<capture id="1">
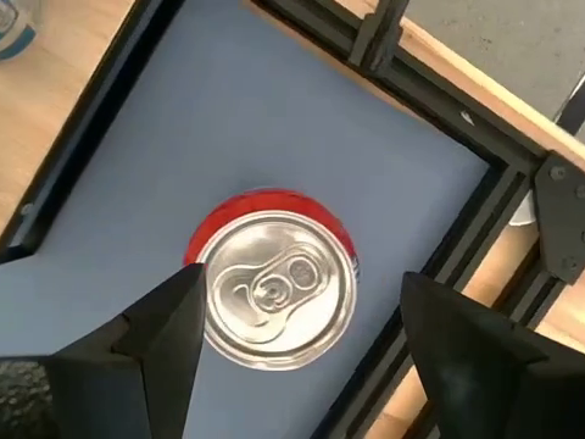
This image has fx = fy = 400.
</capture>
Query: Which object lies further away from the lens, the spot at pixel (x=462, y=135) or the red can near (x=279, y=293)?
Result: the spot at pixel (x=462, y=135)
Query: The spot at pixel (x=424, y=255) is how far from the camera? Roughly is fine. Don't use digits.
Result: twenty-six centimetres
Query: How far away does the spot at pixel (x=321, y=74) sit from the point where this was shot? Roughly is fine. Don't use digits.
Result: twenty-four centimetres
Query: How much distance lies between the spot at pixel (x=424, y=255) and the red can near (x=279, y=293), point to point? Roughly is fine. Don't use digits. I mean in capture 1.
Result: sixteen centimetres
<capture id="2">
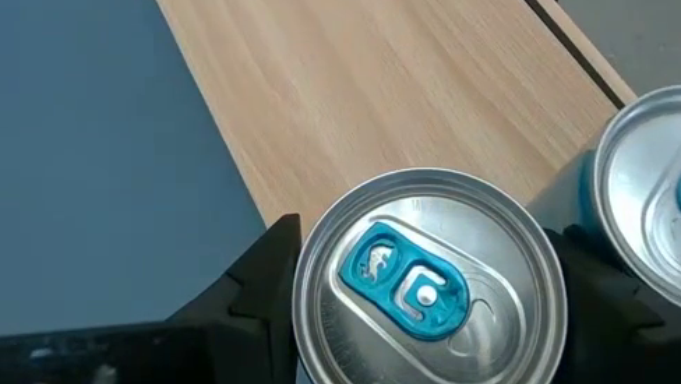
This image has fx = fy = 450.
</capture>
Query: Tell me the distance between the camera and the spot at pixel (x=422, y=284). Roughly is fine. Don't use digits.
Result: eight centimetres
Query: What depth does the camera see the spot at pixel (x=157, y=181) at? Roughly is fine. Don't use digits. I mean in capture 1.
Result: twenty-four centimetres
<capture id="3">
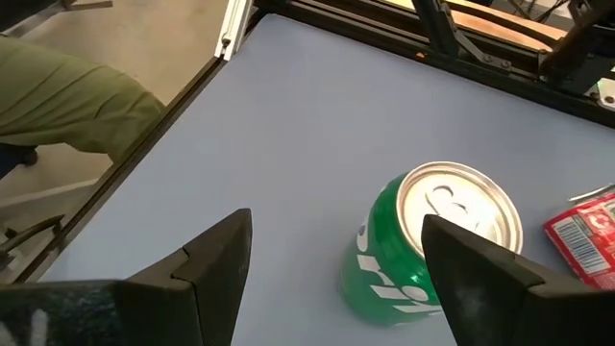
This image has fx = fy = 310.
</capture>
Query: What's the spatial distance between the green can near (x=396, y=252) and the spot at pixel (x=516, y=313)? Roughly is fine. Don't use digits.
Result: seven centimetres
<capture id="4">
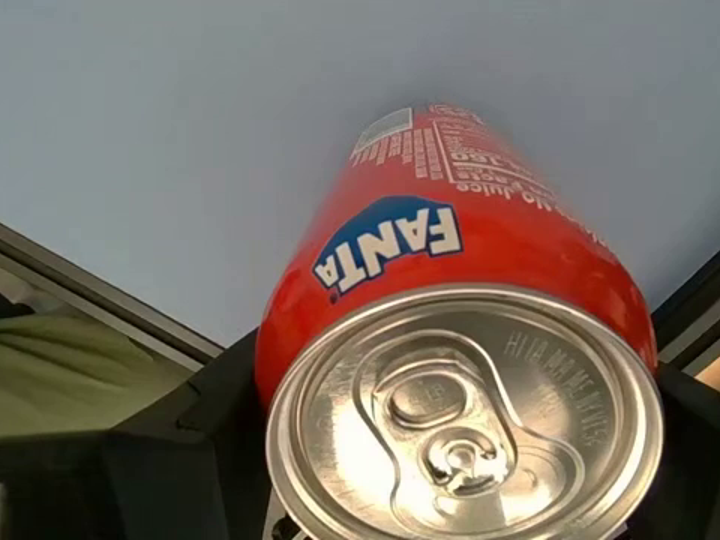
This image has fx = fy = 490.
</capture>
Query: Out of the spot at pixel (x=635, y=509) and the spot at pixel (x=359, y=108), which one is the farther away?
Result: the spot at pixel (x=359, y=108)
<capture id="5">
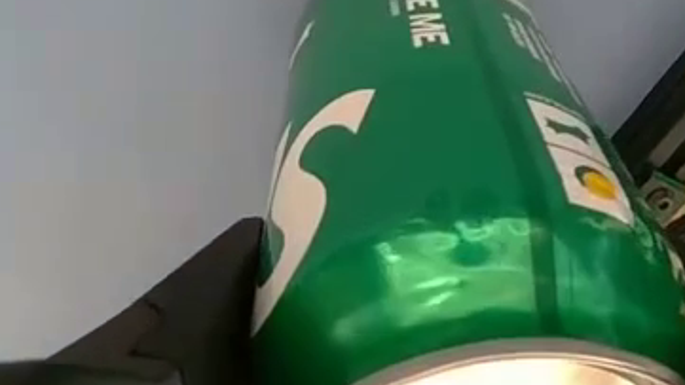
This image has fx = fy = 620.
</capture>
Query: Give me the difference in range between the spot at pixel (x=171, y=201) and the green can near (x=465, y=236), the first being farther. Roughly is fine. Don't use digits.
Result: fourteen centimetres
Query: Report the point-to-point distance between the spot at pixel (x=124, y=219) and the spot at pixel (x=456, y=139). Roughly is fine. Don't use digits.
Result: sixteen centimetres
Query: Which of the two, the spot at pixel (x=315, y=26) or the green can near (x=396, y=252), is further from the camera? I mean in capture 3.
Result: the spot at pixel (x=315, y=26)
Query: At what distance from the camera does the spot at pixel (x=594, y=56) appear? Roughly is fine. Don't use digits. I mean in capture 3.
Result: thirty centimetres
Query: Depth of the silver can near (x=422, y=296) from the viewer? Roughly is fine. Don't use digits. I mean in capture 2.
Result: eight centimetres
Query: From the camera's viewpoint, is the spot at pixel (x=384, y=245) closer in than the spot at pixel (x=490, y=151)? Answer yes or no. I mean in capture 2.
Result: yes
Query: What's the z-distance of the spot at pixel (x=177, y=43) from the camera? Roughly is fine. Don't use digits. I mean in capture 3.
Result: one hundred fifty-three centimetres
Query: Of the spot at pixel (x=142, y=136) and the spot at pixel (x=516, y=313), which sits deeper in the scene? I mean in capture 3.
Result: the spot at pixel (x=142, y=136)
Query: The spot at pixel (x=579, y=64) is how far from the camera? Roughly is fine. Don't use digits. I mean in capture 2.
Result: twenty-four centimetres
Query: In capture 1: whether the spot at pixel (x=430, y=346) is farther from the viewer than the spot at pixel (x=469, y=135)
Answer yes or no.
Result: no
